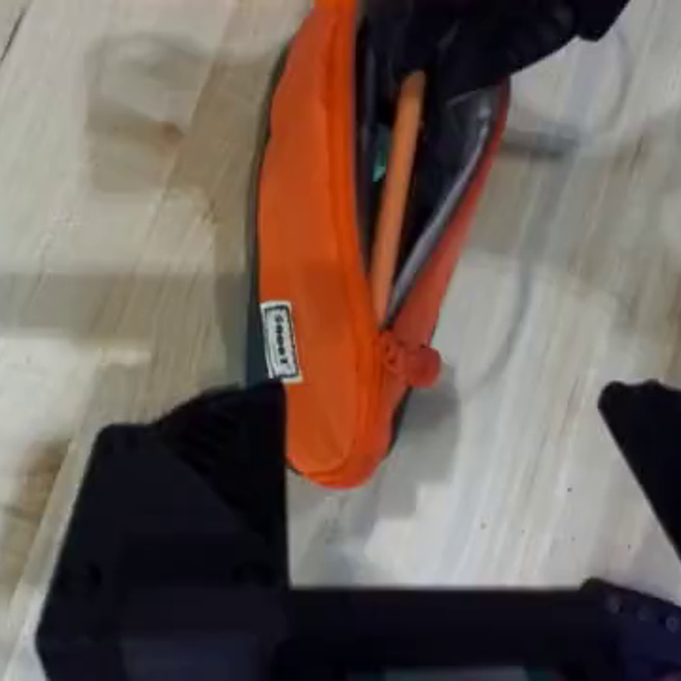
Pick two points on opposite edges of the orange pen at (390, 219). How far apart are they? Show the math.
Physical size ~ 9.9 cm
Opposite edges: (375, 313), (415, 72)
Apparent size = sqrt((415 - 375)**2 + (313 - 72)**2) = 244 px
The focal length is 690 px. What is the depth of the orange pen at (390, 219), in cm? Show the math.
Depth = focal length * physical size / apparent size = 690 * 9.9 / 244 = 28.0 cm
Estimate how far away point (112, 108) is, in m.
0.336
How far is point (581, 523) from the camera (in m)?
0.387
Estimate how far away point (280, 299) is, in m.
0.306
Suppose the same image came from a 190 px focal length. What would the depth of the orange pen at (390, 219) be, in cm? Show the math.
Depth = focal length * physical size / apparent size = 190 * 9.9 / 244 = 7.7 cm
